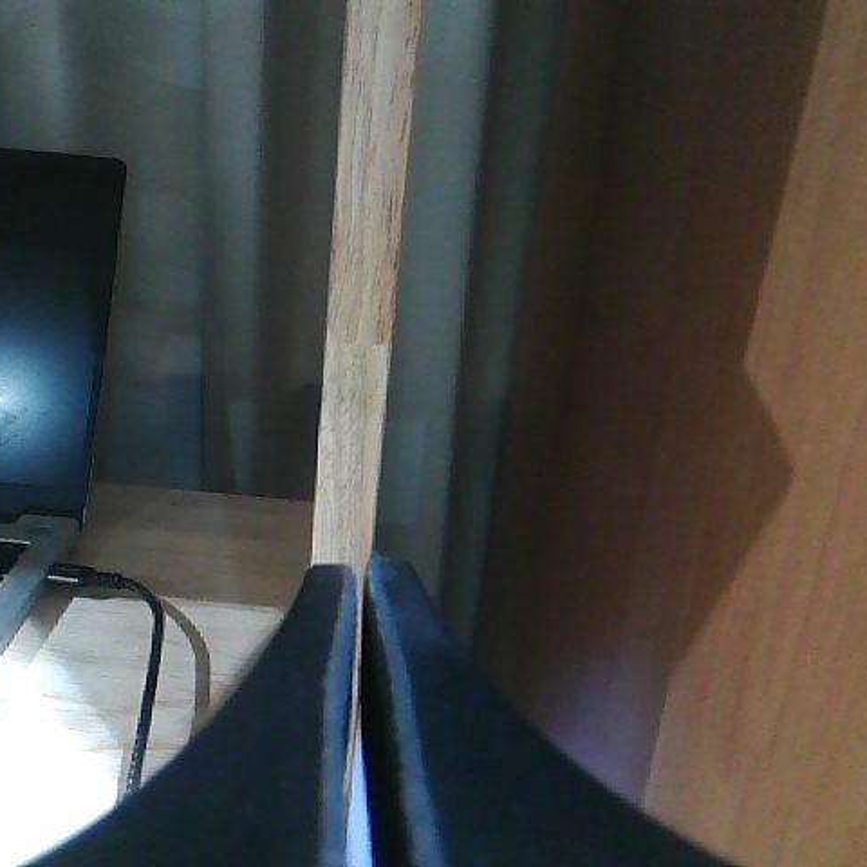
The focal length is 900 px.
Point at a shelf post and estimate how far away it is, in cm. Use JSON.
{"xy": [367, 271], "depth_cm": 23.2}
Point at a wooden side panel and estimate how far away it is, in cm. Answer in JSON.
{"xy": [844, 452], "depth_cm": 30.7}
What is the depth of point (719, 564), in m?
0.378
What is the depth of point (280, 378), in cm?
68.4
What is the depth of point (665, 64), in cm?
46.3
